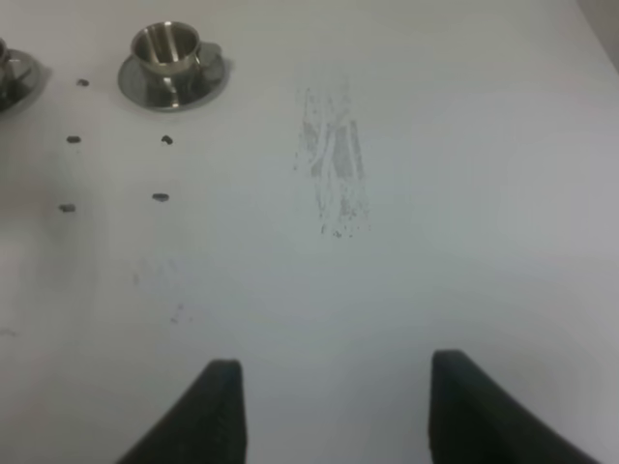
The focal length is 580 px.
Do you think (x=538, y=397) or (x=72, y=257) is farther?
(x=72, y=257)

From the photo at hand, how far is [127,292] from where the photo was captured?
405 millimetres

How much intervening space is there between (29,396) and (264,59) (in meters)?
0.346

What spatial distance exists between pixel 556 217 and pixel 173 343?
0.936ft

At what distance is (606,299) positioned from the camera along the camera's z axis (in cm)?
38.9

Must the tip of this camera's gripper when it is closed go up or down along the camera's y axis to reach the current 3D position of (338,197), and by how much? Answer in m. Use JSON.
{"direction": "up", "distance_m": 0.060}

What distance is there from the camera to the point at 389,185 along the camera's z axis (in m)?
0.452

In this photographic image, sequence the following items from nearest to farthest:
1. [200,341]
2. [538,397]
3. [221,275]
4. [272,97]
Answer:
[538,397] → [200,341] → [221,275] → [272,97]

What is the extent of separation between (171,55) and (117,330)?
258 millimetres

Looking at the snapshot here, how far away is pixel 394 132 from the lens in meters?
0.484

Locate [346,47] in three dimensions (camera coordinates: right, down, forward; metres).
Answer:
(0.037, -0.177, 0.551)

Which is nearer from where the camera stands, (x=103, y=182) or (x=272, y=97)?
(x=103, y=182)

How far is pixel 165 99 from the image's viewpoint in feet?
1.647

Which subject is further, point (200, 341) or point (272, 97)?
point (272, 97)

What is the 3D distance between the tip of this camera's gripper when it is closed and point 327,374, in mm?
252

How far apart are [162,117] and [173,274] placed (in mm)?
162

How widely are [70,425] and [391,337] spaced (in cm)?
30.0

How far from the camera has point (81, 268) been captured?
0.418 m

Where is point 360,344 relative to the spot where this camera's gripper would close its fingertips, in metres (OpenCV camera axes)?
(0.029, 0.039, 0.256)

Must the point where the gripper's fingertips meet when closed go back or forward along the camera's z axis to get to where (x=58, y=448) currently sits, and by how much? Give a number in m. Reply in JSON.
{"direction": "back", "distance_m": 0.028}

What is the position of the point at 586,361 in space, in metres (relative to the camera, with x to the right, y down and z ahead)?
(0.051, 0.023, 0.107)

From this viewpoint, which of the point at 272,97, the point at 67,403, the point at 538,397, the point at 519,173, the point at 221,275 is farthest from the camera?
the point at 272,97

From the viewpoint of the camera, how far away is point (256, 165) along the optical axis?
0.469 meters

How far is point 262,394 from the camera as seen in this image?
358 mm

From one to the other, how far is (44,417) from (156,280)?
1.053ft

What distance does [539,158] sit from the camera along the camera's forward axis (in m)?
0.462

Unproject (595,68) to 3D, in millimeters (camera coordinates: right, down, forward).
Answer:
(254, -149, 521)
